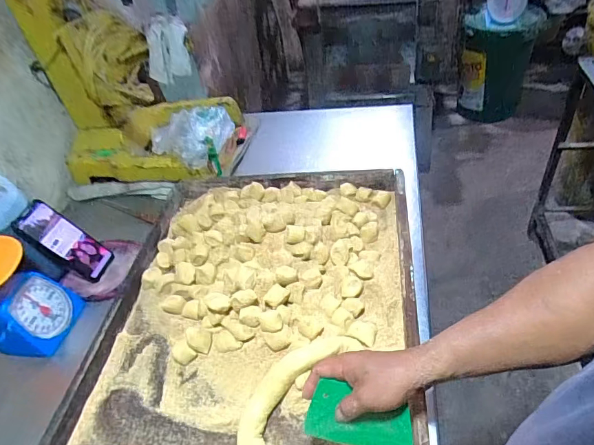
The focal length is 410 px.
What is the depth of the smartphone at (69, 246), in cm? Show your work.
Opposite edges: (17, 218), (100, 279)
Physical size across the line of sight ~ 19.8 cm
Apparent size = sqrt((100 - 17)**2 + (279 - 218)**2) = 103 px
Depth = focal length * physical size / apparent size = 410 * 19.8 / 103 = 78.8 cm
